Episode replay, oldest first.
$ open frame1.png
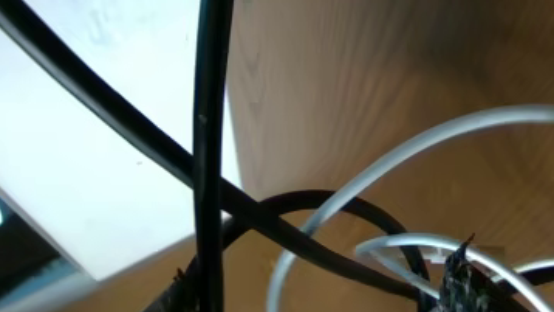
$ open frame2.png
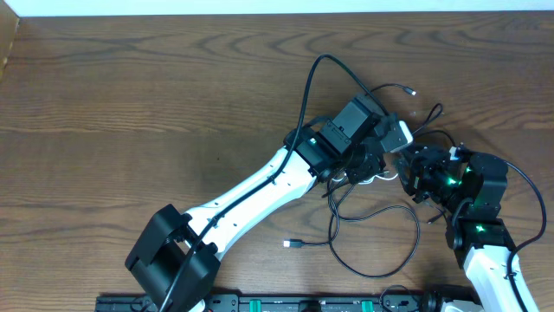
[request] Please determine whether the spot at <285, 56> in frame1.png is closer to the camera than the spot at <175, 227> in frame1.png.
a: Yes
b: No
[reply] a
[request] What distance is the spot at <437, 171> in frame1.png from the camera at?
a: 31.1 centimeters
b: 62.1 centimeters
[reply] a
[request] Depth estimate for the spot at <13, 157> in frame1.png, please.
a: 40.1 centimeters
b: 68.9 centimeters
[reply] b
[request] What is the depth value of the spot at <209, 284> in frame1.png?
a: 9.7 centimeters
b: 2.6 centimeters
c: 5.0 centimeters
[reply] a
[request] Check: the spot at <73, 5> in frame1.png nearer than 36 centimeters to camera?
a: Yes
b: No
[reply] b
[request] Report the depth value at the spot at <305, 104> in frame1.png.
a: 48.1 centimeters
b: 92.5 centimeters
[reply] a
